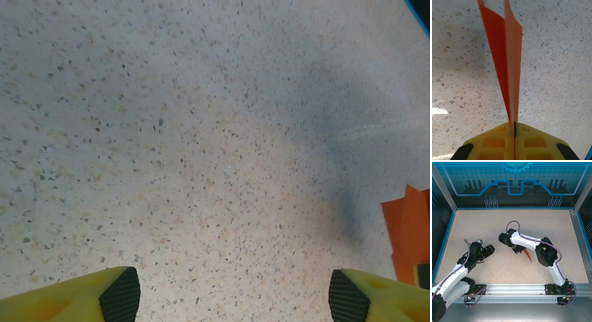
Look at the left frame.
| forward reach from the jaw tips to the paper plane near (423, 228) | 139 mm |
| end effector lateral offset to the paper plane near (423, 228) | right by 167 mm |
